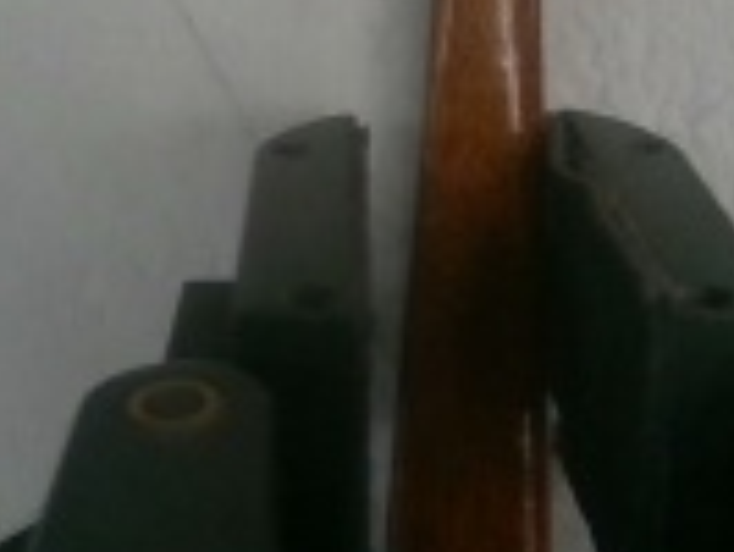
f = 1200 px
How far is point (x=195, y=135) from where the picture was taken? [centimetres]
11.1 cm

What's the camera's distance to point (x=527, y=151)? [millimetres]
91 mm

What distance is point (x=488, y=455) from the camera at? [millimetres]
90 mm

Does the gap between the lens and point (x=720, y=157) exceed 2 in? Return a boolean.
true

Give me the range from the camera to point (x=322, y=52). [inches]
4.3 in

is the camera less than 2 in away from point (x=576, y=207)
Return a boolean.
false

